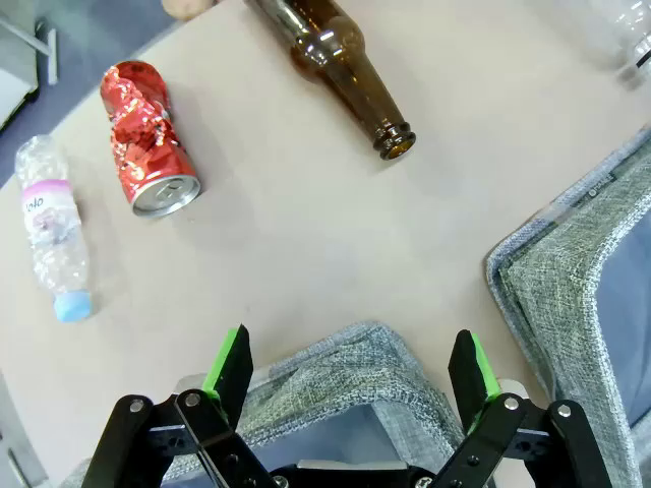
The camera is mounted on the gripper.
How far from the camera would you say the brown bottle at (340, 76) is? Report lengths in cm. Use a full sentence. The brown bottle at (340, 76) has a depth from the camera of 22.3 cm.
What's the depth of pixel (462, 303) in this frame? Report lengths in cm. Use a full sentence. Pixel (462, 303) appears at a camera distance of 22.9 cm.
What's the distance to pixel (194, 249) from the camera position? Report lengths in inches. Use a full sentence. The camera is separated from pixel (194, 249) by 10.2 in.
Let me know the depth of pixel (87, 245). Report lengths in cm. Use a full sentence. The distance from the camera to pixel (87, 245) is 27.6 cm.
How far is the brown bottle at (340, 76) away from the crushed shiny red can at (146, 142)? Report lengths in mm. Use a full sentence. The straight-line distance between the brown bottle at (340, 76) and the crushed shiny red can at (146, 142) is 138 mm.
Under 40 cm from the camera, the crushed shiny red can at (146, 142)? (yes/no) Yes.
